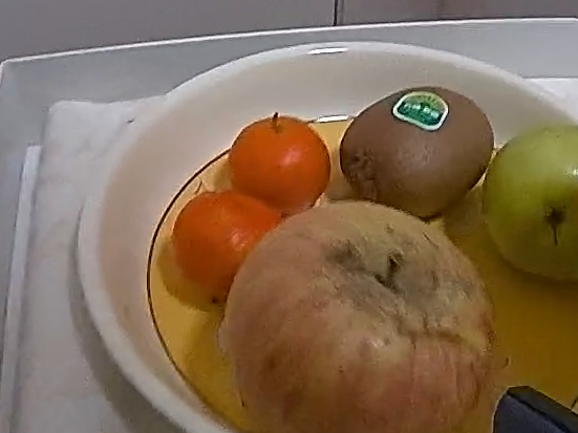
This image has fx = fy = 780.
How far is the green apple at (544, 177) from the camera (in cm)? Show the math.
Real span: about 5.1 cm
Edge pixels: (532, 276), (551, 124)
Span in pixels = sqrt((551 - 532)^2 + (276 - 124)^2) = 153 px
Depth = focal length * real span / span in pixels = 780 * 5.1 / 153 = 26.0 cm
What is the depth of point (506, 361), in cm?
24.1
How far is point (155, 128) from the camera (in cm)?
28.8
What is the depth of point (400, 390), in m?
0.173
